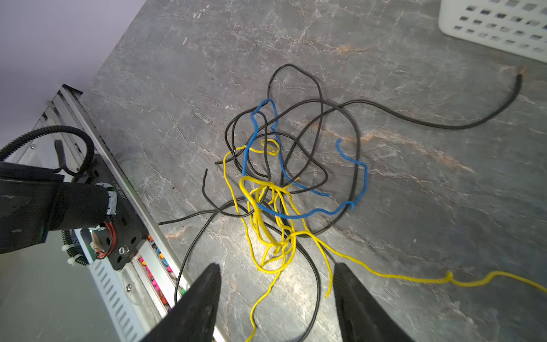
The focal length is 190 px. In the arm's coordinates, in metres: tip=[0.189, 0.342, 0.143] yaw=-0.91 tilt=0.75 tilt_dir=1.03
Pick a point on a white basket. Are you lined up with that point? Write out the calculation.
White basket: at (494, 23)
Going straight down, the gripper lands at: (310, 238)
Error right in the image ~ 0.169 m
Error up in the image ~ 0.172 m
Image right, in the arm's axes = (cos(yaw), sin(yaw)) = (cos(-0.91), sin(-0.91)) = (0.614, -0.790)
Image up, in the arm's axes = (-sin(yaw), cos(yaw)) = (0.790, 0.614)
Move = error right * image right + error up * image up = 0.169 * (0.614, -0.790) + 0.172 * (0.790, 0.614) = (0.240, -0.028) m
Target = tip + move = (0.189, 0.342) + (0.240, -0.028) = (0.429, 0.314) m
Distance to move = sqrt(0.240**2 + (-0.028)**2) = 0.242 m
Lined up (within 0.02 m)? 0.242 >= 0.02, so no
